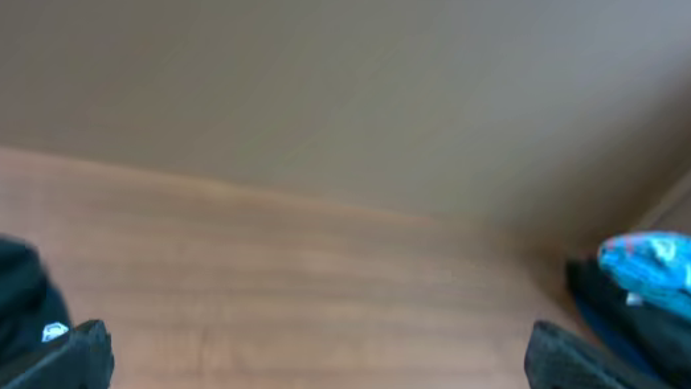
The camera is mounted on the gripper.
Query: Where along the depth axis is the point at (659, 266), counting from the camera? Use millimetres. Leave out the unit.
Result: 643
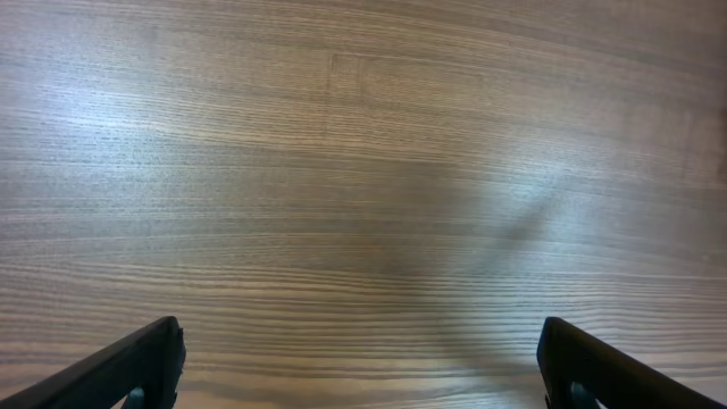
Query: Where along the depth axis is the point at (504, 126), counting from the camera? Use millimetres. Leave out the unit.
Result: 419
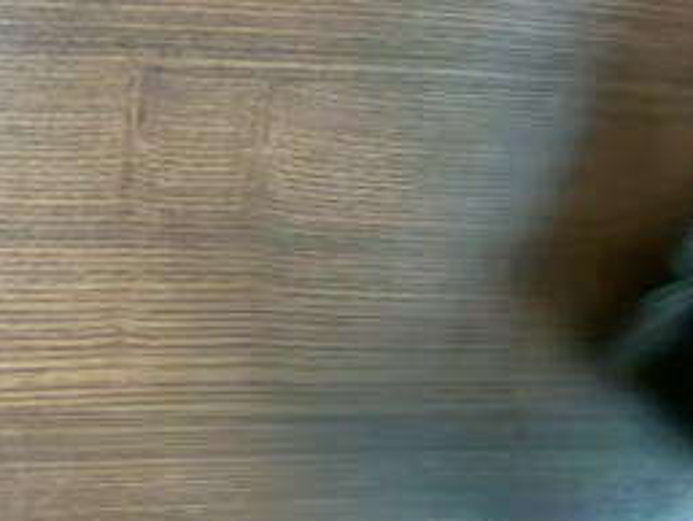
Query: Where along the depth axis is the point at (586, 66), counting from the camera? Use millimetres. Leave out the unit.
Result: 283
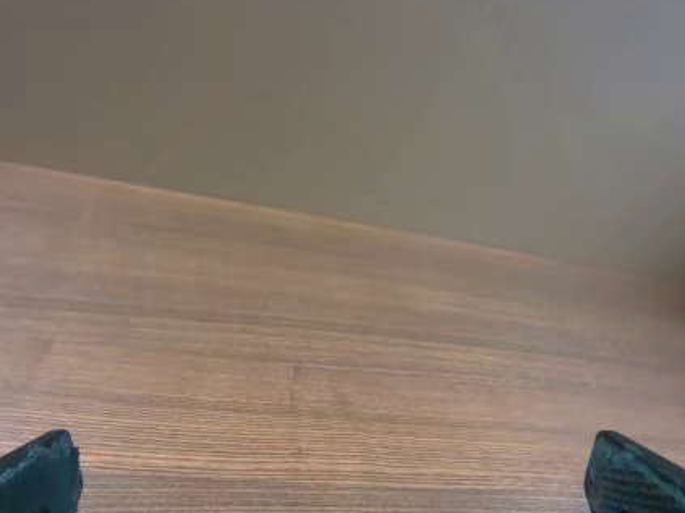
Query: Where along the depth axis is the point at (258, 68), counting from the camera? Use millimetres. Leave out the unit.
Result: 545
